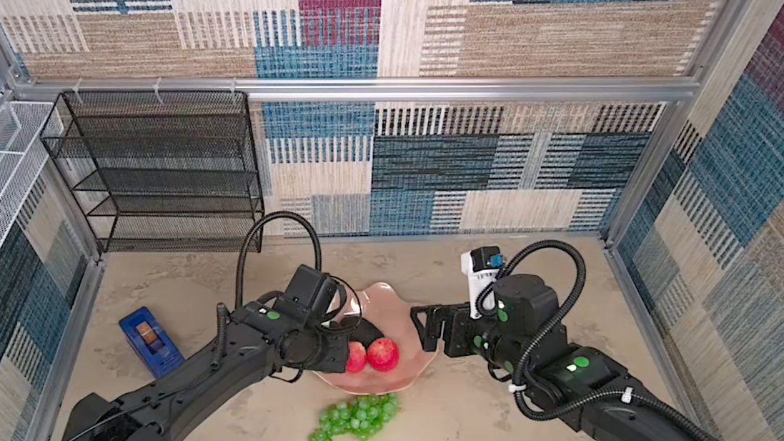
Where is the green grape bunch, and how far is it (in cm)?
(360, 417), 90.0 cm
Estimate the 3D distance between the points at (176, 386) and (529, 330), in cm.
38.2
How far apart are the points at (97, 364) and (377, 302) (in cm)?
54.9
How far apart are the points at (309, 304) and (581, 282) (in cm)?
32.2
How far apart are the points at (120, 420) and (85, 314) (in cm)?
72.5
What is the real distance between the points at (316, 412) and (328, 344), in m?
0.208
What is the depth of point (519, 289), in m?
0.613
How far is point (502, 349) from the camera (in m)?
0.661
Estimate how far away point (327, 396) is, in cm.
96.3
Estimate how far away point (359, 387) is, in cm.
97.1
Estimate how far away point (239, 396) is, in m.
0.989
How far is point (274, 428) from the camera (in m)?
0.952
